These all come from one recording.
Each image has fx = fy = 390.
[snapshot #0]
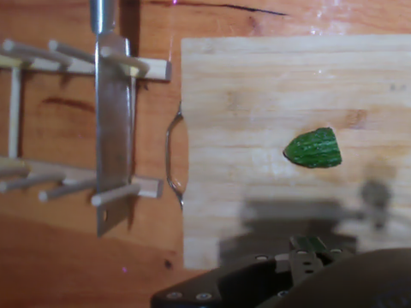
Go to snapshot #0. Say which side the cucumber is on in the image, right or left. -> Right.
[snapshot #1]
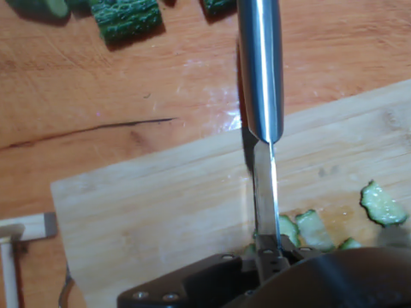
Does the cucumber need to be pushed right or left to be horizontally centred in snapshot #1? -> Left.
